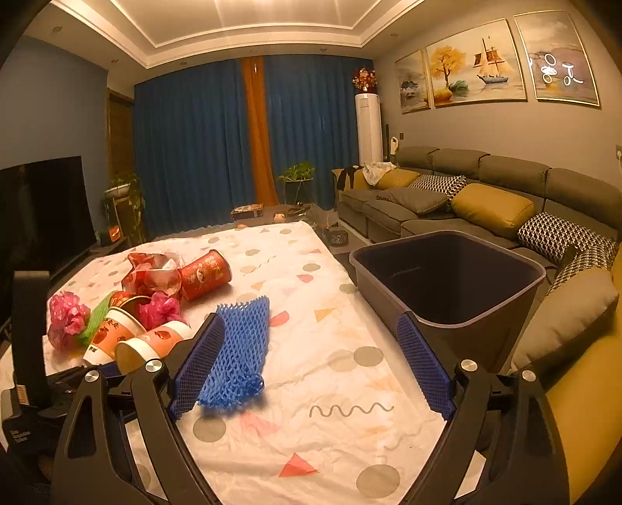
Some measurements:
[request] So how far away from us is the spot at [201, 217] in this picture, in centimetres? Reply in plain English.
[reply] From the lens, the spot at [201, 217] is about 315.4 centimetres away.
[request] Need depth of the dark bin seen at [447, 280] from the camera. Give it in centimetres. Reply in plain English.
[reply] The dark bin seen at [447, 280] is at a depth of 40.7 centimetres.
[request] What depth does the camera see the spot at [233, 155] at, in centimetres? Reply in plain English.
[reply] The z-distance from the camera to the spot at [233, 155] is 298.2 centimetres.
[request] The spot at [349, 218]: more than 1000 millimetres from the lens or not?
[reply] Yes
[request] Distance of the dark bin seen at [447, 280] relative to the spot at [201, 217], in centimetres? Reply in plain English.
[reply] The distance separating the spot at [201, 217] and the dark bin seen at [447, 280] is roughly 333.6 centimetres.
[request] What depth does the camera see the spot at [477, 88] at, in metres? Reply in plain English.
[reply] Looking through the camera, the spot at [477, 88] is about 1.361 metres away.
